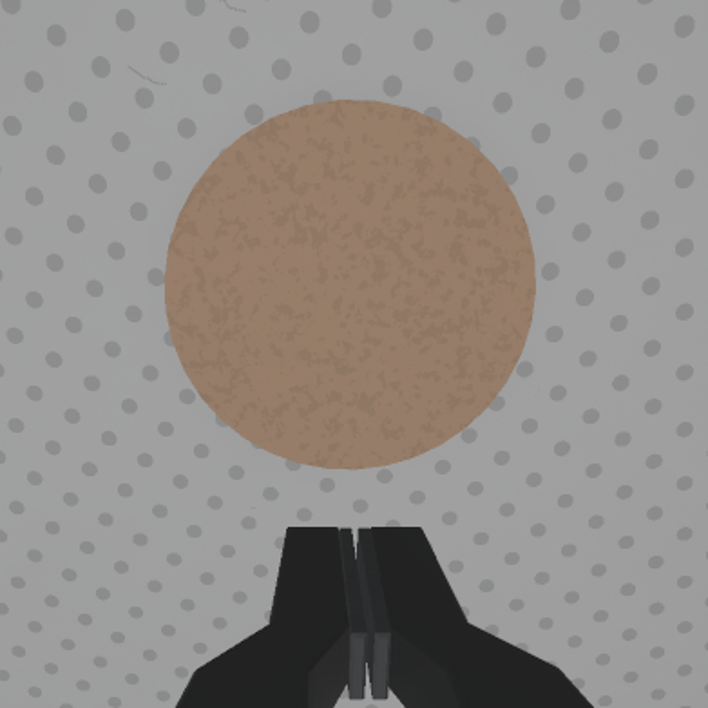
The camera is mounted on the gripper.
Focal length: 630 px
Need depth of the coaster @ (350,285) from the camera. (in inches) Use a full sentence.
From the viewpoint of this photo, the coaster @ (350,285) is 6.2 inches away.
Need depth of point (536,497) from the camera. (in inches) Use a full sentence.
From the viewpoint of this photo, point (536,497) is 7.1 inches away.
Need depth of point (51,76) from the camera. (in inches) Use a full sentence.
From the viewpoint of this photo, point (51,76) is 5.7 inches away.
